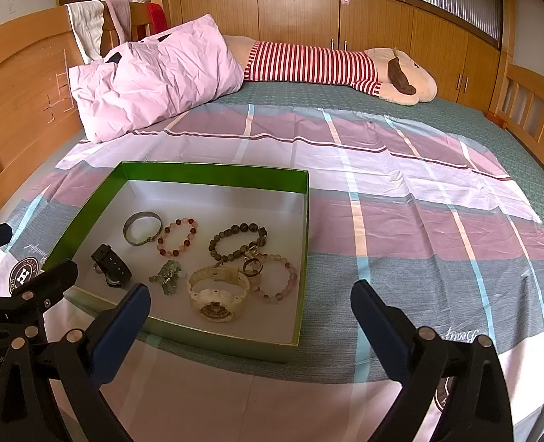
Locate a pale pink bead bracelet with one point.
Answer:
(279, 279)

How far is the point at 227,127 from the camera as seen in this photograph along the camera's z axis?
542 millimetres

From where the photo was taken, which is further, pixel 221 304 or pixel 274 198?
pixel 274 198

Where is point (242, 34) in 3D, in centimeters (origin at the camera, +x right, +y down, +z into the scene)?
(-12.5, -90.5, 91.8)

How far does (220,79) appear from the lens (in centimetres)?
65.6

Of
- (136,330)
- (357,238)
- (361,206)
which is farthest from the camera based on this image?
(361,206)

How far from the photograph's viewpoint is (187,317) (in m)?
0.23

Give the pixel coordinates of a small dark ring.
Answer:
(253, 266)

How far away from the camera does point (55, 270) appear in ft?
0.32

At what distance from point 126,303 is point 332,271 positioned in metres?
0.24

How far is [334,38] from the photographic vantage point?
2.934ft

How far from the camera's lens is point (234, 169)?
0.30 m

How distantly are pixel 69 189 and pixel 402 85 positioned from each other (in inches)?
42.84

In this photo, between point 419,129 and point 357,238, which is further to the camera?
point 419,129

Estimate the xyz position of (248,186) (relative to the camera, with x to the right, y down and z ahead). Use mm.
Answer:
(-31, -46, 319)

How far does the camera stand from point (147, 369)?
18.8cm

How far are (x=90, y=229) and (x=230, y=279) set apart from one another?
0.21m

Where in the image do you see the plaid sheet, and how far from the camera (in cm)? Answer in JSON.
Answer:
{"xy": [413, 194], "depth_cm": 37.4}

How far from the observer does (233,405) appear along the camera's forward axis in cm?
17.3

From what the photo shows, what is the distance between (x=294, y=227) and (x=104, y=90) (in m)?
0.66
